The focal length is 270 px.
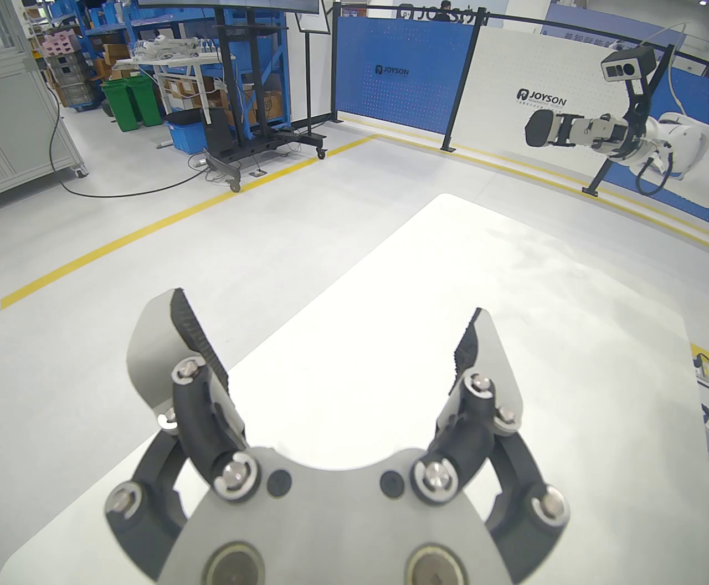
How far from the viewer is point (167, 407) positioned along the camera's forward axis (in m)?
0.083

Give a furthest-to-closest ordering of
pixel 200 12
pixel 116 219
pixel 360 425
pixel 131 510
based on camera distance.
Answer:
pixel 200 12
pixel 116 219
pixel 360 425
pixel 131 510

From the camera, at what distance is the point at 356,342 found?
376 mm

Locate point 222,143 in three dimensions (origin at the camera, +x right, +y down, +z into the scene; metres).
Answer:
(-0.889, -1.178, 1.990)

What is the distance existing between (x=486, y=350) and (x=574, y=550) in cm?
31.6

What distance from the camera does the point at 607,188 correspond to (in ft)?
7.481

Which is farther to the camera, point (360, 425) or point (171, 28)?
point (171, 28)

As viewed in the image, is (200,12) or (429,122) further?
(429,122)

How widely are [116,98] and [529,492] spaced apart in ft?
14.368

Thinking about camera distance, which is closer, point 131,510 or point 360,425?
point 131,510

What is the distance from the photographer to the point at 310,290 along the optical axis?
129.8cm

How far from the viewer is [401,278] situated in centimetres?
47.9

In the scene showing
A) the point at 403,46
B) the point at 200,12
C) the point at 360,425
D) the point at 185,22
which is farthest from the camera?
the point at 403,46

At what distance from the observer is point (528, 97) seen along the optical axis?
2.194 metres

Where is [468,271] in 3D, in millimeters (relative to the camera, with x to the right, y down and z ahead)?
(250, -49, 508)

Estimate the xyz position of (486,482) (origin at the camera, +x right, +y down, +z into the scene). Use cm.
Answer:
(15.6, 19.5, 26.8)

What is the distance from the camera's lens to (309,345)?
365mm

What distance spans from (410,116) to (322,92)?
3.615ft

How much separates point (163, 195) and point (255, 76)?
1.154 m

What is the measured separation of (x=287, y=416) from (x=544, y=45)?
319.1 cm

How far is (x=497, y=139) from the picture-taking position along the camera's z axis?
254.4 centimetres

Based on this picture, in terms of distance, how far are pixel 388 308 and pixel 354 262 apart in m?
1.055

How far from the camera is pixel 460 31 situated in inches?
85.94
